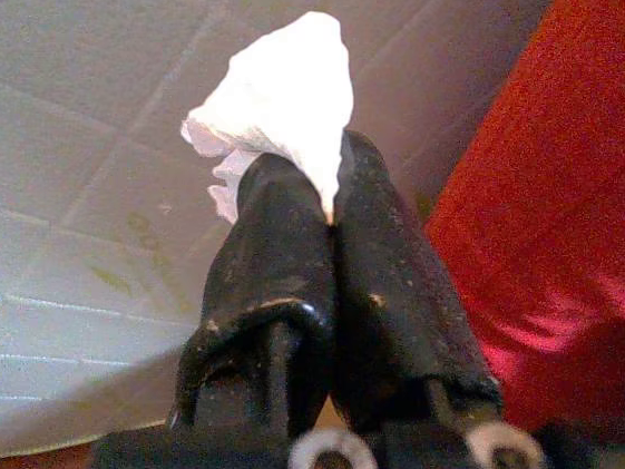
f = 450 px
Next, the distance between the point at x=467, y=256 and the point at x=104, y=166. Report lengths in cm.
roughly 25.0 centimetres
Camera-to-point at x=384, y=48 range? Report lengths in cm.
roughly 27.6 centimetres
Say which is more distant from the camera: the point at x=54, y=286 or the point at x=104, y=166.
the point at x=54, y=286
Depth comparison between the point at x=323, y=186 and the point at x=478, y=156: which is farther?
the point at x=478, y=156
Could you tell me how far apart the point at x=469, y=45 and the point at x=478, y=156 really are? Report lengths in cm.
roughly 7.4 centimetres
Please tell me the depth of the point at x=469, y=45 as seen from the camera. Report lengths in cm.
roughly 28.6 centimetres
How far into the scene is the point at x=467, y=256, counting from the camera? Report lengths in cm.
roughly 30.7 centimetres
